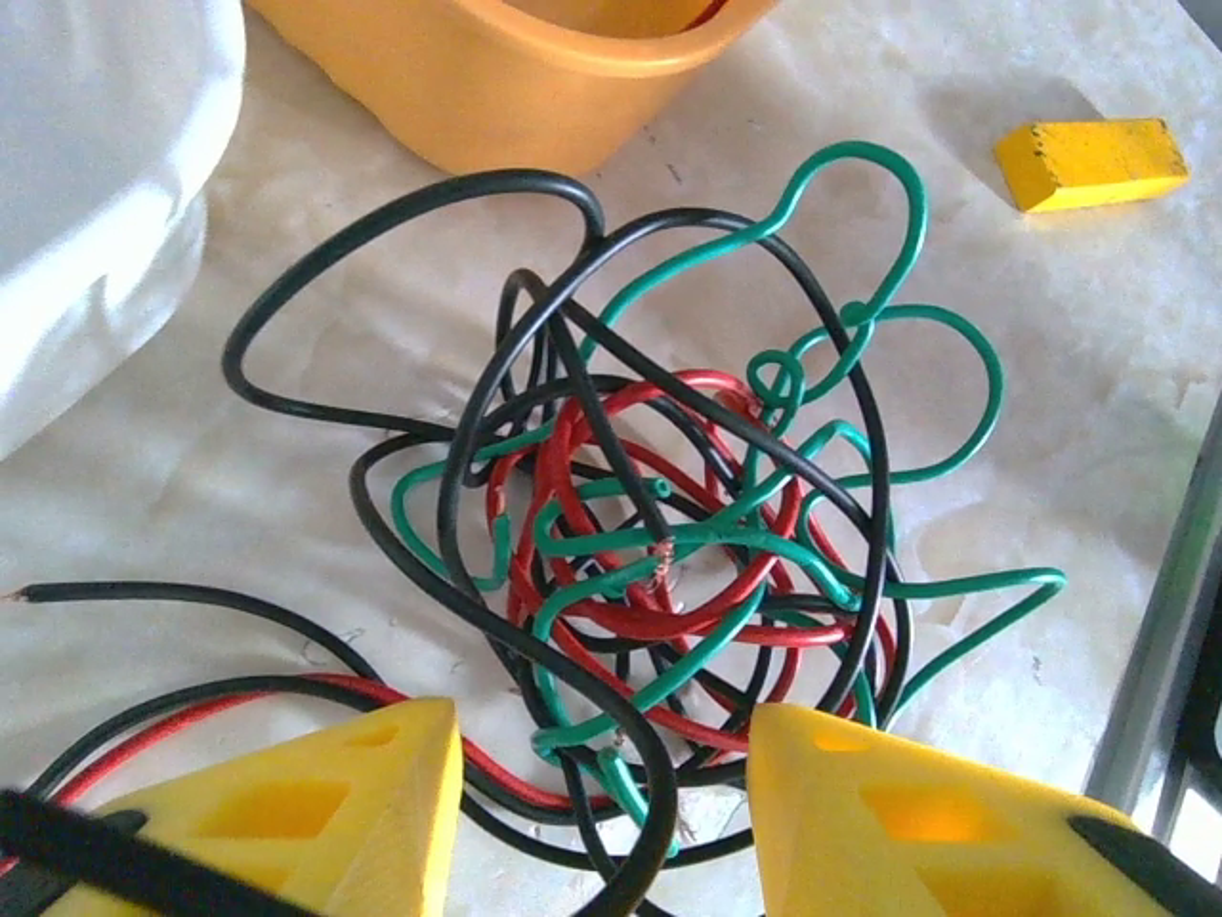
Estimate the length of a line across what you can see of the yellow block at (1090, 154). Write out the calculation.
Physical size ≈ 3.2 cm
Opposite edges: (1086, 121), (1098, 205)
Apparent size = √((1098 − 1086)² + (205 − 121)²) = 85 px
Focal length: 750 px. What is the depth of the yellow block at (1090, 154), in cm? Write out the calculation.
Distance = focal length × physical size ÷ apparent size = 750 × 3.2 ÷ 85 = 28.2 cm
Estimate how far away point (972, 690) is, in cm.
21.7
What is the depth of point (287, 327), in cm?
17.1
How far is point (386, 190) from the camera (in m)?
0.188
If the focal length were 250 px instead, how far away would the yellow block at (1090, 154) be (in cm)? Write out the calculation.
Distance = focal length × physical size ÷ apparent size = 250 × 3.2 ÷ 85 = 9.4 cm
